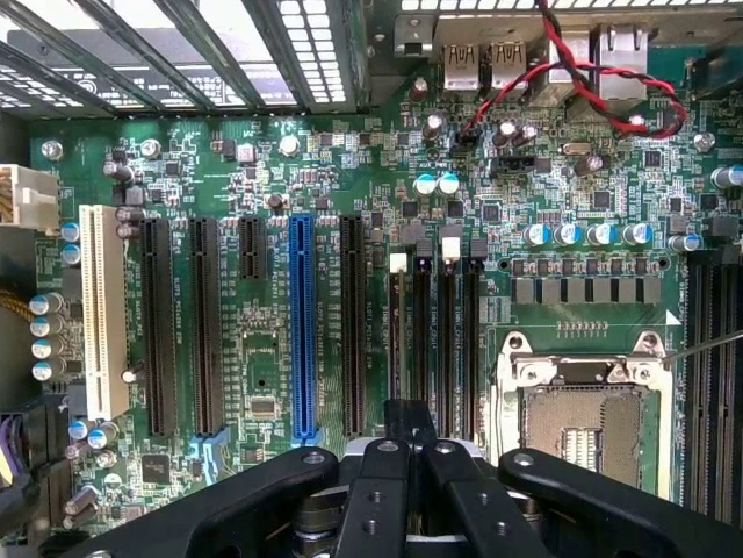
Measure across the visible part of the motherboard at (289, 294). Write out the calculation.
Real size ≈ 26.7 cm
Edges: (58, 307), (689, 273)
Size in pixels = √((689 − 58)² + (307 − 273)²) = 632 px
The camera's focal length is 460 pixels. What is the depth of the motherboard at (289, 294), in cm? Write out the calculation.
Distance = focal length × real size / size in pixels = 460 × 26.7 / 632 = 19.4 cm
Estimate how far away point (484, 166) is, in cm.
18.9
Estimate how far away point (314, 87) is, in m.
0.161
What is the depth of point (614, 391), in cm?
19.0
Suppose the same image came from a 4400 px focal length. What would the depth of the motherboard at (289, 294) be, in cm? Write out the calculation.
Distance = focal length × real size / size in pixels = 4400 × 26.7 / 632 = 185.9 cm
